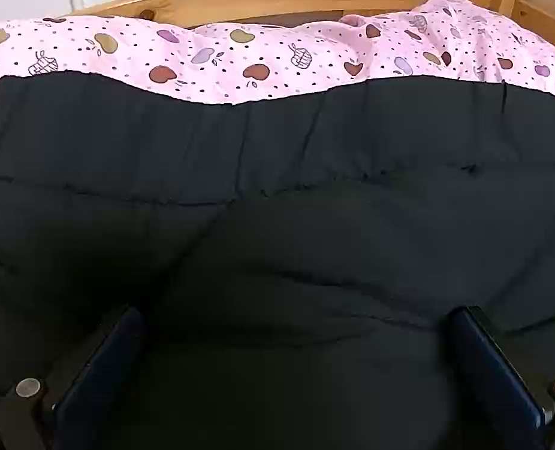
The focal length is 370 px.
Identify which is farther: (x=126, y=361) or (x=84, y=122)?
(x=84, y=122)

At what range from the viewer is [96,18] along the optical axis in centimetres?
23.3

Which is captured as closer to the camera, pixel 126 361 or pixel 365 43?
pixel 126 361

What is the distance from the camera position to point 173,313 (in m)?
0.112

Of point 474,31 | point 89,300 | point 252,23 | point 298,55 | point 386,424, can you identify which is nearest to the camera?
point 386,424

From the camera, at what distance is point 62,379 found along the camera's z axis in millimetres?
72

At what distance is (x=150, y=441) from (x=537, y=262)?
0.141 meters

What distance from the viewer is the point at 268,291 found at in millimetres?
108

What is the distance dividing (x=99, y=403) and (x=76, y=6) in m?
0.501

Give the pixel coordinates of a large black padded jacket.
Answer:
[279, 208]

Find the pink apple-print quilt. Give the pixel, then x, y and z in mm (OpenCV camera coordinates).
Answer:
(183, 58), at (-68, -117, 240)

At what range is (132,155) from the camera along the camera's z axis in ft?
0.437

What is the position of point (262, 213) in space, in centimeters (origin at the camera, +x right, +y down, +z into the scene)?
(-0.5, -0.4, 12.3)

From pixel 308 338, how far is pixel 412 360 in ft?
0.102

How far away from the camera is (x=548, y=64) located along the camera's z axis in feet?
0.944

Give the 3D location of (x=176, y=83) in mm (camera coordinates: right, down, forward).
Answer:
(-67, -91, 225)

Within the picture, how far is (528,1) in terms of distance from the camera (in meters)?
0.478

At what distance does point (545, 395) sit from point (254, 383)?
0.073 metres

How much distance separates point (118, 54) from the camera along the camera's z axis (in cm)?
22.5
